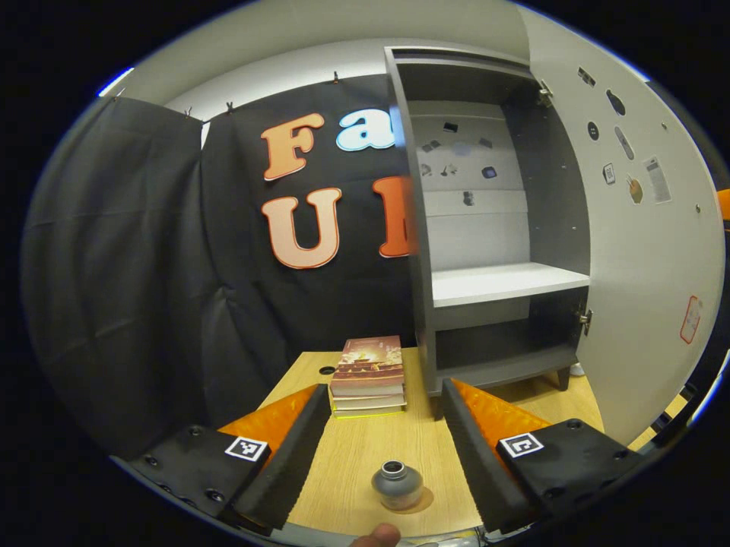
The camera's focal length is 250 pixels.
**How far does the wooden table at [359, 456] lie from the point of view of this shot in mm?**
368 mm.

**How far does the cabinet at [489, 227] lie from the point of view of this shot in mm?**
612 mm.

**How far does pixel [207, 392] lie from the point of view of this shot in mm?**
692 mm.

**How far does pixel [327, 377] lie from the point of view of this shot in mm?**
720 mm.

